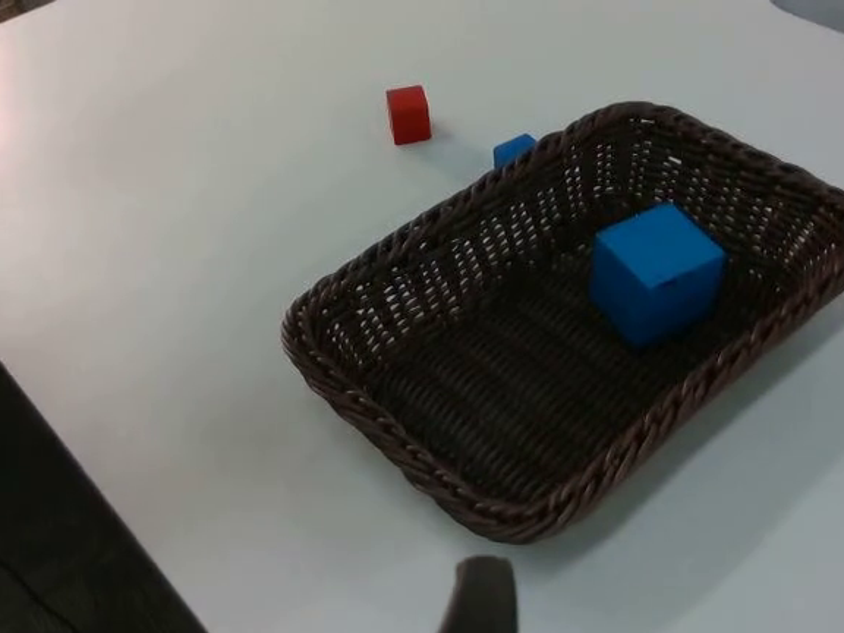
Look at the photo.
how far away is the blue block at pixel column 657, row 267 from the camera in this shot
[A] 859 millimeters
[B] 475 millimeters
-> B
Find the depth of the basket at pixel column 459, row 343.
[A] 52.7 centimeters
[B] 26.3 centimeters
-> A
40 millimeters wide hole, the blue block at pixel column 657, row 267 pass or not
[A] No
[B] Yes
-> A
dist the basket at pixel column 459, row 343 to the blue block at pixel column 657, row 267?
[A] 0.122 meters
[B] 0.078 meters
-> A
